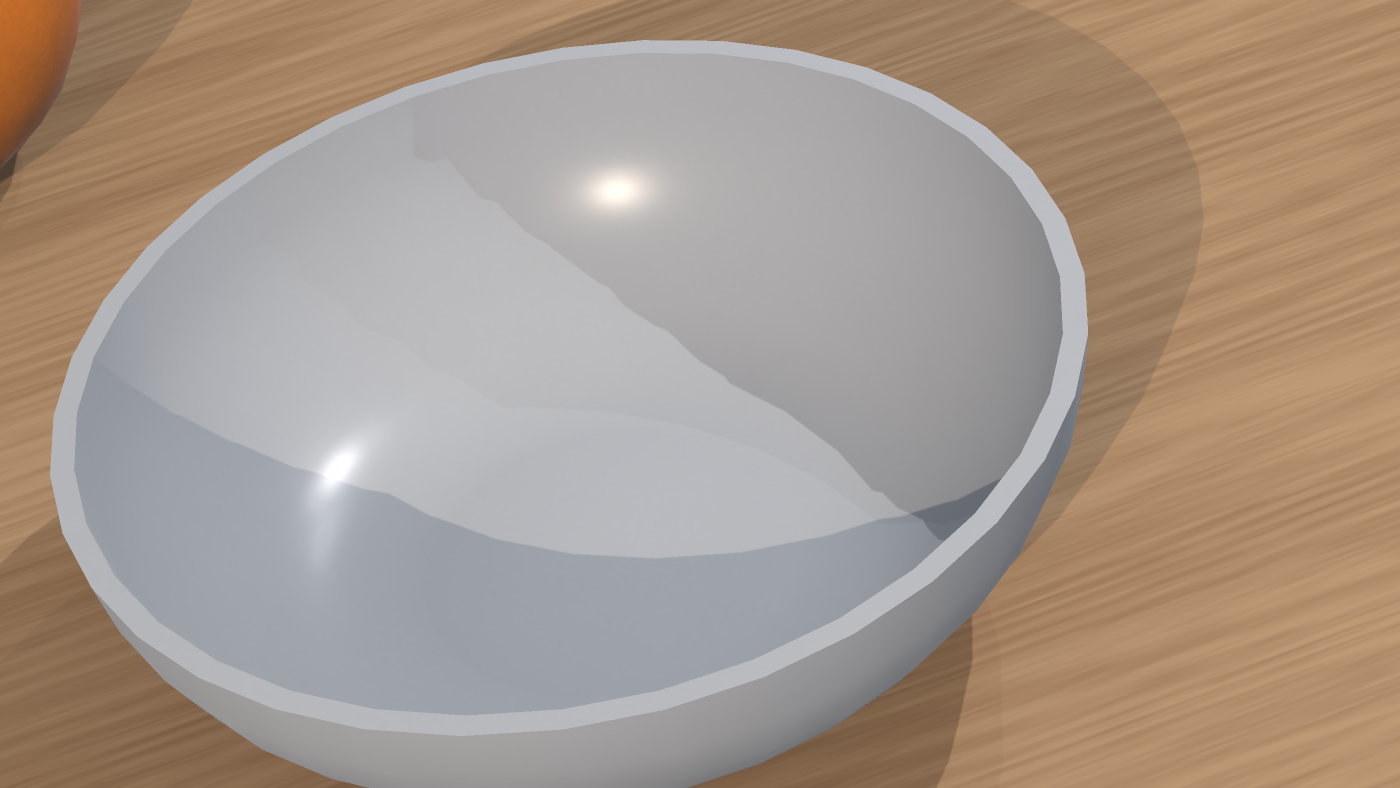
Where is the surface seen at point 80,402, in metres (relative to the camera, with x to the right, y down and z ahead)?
(-0.077, 0.001, 0.392)

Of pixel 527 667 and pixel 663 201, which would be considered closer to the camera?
pixel 527 667

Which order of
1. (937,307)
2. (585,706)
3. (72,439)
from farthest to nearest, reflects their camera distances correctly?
1. (937,307)
2. (72,439)
3. (585,706)

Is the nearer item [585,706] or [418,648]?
[585,706]

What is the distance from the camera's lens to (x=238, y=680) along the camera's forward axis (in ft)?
1.148

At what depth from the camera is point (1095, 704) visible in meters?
0.382

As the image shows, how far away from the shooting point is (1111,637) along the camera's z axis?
390 millimetres

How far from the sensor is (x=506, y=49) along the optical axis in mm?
508

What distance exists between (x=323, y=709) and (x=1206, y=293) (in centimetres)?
15.3

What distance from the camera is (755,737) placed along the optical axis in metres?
0.347

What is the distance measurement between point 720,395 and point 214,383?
2.70 inches

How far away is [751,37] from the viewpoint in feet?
1.642

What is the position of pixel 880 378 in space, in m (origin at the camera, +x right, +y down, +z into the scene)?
(0.024, -0.002, 0.419)

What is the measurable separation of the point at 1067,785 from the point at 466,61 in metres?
0.186

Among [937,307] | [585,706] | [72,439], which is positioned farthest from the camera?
[937,307]

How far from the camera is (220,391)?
0.419 m

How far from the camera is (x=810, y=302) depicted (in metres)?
0.429

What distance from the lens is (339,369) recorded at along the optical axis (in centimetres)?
43.0

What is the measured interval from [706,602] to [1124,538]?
5.4cm

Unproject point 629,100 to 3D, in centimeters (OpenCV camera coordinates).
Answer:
(-1.0, -4.1, 43.5)

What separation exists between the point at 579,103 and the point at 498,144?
0.013m

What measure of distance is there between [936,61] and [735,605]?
4.85 inches
